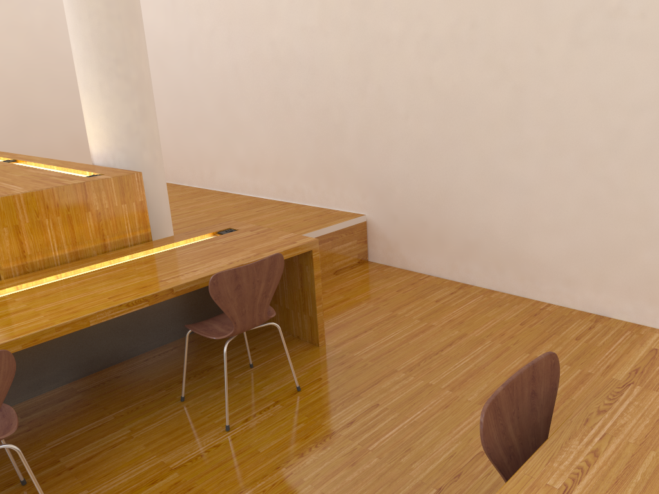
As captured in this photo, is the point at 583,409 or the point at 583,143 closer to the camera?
the point at 583,409

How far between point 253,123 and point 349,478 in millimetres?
3671

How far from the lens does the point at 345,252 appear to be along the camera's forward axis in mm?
4291

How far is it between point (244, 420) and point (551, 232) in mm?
2092

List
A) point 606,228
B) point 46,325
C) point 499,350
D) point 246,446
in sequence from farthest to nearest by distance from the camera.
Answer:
point 606,228, point 499,350, point 246,446, point 46,325

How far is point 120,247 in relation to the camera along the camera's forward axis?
9.95ft

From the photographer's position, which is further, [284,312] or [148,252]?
[284,312]

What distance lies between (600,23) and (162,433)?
290cm

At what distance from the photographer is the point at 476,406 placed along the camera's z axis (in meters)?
2.48

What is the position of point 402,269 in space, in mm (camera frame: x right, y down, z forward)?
(546, 166, 4263)

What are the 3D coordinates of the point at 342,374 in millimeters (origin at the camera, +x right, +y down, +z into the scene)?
(62, 630, 2817)

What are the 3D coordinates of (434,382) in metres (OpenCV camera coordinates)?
(0.49, 0.64, 2.69)

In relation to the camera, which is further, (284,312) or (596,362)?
(284,312)

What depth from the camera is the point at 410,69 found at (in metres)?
3.80

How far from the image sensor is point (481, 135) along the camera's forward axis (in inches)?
140

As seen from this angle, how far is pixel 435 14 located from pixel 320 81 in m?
1.12

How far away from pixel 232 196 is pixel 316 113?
135 centimetres

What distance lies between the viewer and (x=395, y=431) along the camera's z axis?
2.34m

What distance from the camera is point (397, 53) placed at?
384cm

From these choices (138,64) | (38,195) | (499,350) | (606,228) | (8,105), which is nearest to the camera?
(38,195)

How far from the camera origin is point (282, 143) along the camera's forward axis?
489 centimetres

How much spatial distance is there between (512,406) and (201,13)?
4896mm

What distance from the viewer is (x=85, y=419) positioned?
8.44 feet
